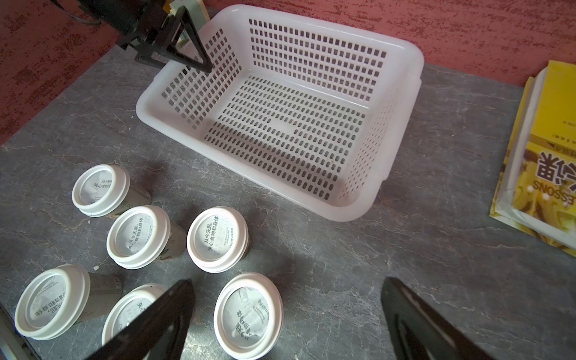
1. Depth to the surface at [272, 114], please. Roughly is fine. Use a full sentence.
The distance between the lens and the surface at [272, 114] is 15 in.
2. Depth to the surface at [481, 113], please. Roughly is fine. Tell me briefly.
The depth of the surface at [481, 113] is 13 in.
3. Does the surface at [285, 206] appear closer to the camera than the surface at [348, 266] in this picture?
no
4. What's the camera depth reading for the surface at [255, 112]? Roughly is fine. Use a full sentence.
The surface at [255, 112] appears at a camera distance of 15 in.
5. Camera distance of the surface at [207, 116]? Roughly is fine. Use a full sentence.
The camera's distance to the surface at [207, 116] comes out to 15 in.
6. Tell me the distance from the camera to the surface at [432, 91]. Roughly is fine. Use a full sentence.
In this image, the depth of the surface at [432, 91] is roughly 15 in.
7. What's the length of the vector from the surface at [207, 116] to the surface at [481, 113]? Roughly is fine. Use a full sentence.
In the real scene, the surface at [207, 116] and the surface at [481, 113] are separated by 19 in, point to point.
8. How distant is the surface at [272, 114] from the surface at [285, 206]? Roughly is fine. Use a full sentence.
Between the surface at [285, 206] and the surface at [272, 114], the distance is 7 in.
